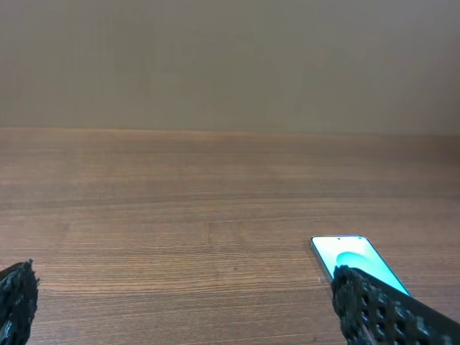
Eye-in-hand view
- How far is the phone laterally from where the fingertips are?
- Right 17.6 cm.
- What's the remaining forward stroke to the phone?
- Roughly 20.6 cm.
